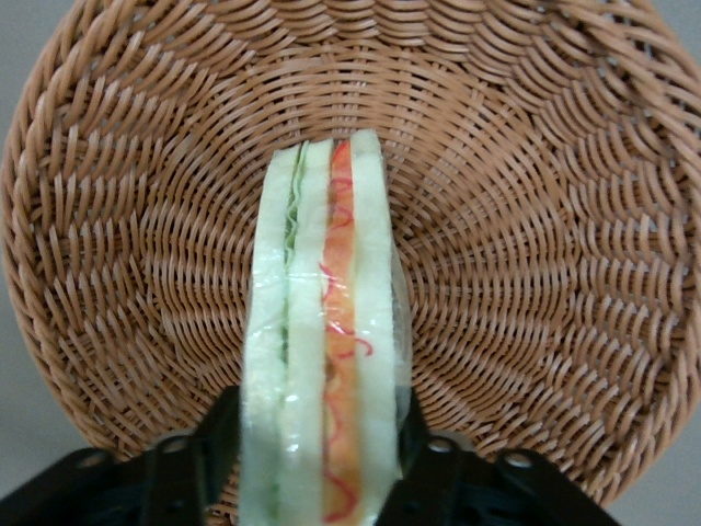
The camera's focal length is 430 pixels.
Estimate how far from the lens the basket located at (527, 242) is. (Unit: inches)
7.8 in
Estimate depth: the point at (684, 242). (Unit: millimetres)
155 mm
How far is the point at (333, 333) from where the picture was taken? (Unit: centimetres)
13.0 cm
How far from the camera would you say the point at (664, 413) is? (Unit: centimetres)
17.1 cm
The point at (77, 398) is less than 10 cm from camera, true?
no
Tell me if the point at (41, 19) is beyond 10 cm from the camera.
yes
